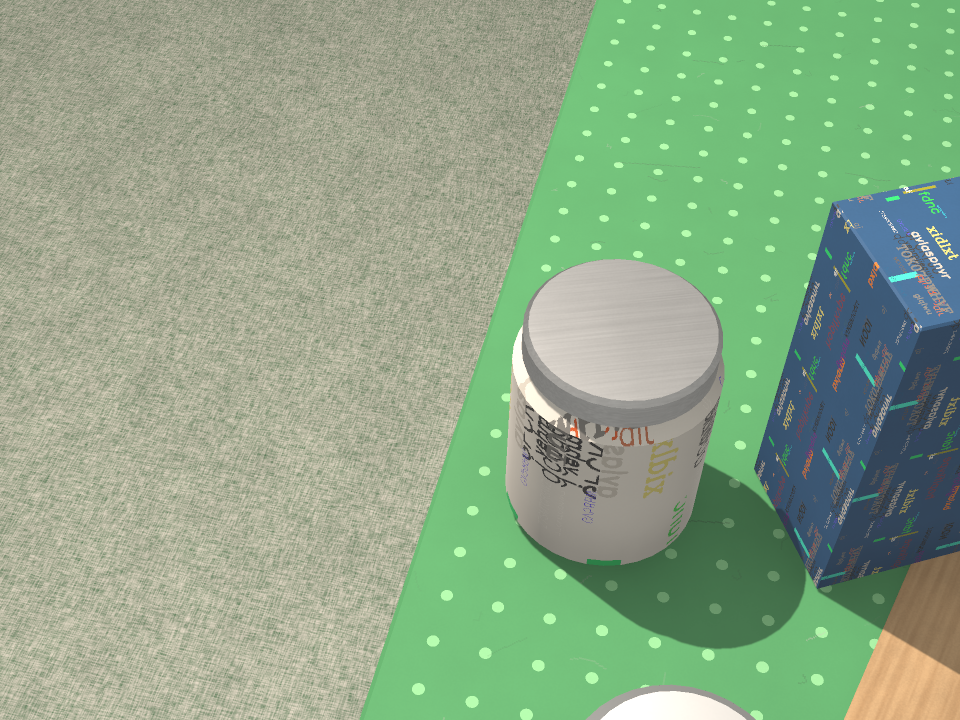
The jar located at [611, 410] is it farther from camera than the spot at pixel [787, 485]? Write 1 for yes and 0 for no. 0
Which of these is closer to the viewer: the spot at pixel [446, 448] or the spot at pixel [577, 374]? the spot at pixel [577, 374]
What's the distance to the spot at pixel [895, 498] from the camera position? around 507 millimeters
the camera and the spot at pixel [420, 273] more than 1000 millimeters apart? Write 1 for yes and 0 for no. 1
